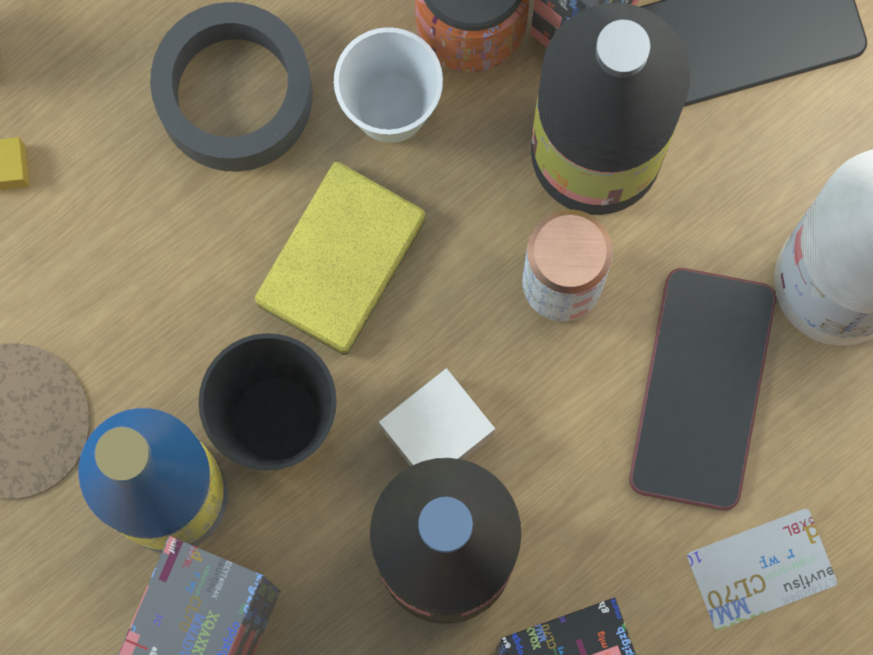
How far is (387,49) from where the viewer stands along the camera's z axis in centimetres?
199.5

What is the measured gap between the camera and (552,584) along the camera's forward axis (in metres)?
1.998

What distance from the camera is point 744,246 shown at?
6.652 ft

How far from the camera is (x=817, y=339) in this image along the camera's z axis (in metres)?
2.012

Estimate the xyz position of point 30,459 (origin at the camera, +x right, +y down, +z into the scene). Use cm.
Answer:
(-26.7, 8.6, 200.6)

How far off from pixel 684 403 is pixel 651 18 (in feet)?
1.025

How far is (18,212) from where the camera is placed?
2.032 metres

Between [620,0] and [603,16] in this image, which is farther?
[620,0]

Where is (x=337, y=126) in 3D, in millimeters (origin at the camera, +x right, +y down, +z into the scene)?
(-66, -134, 2039)

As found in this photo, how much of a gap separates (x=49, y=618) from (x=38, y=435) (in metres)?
0.120

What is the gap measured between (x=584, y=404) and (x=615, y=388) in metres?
0.023

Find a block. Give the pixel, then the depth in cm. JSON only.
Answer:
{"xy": [437, 423], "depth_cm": 196.7}

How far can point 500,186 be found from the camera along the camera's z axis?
2033mm

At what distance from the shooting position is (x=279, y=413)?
201.0cm

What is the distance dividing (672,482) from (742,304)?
0.127m

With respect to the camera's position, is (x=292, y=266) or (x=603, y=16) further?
(x=292, y=266)

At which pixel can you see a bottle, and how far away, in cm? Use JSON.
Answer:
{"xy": [152, 479], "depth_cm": 176.2}

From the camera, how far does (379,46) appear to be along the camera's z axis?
1987mm
